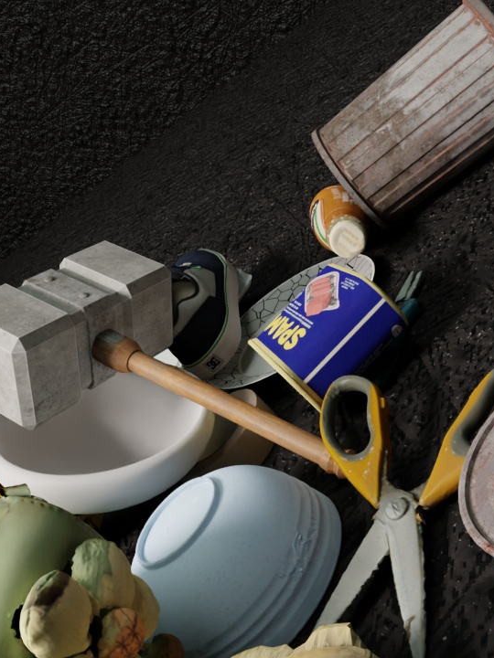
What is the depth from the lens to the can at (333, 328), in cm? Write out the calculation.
Edges: (300, 394), (417, 278)
Physical size across the view: about 12.6 cm
Size in the image = sqrt((417 - 300)^2 + (394 - 278)^2) = 165 px
Focal length: about 840 px
Distance = focal length * physical size / size in the image = 840 * 12.6 / 165 = 64.1 cm
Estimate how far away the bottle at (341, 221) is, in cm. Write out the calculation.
Edges: (338, 184), (338, 256)
Physical size across the view: about 7.0 cm
Size in the image = 256 - 184 = 72 px
Distance = focal length * physical size / size in the image = 840 * 7.0 / 72 = 81.7 cm
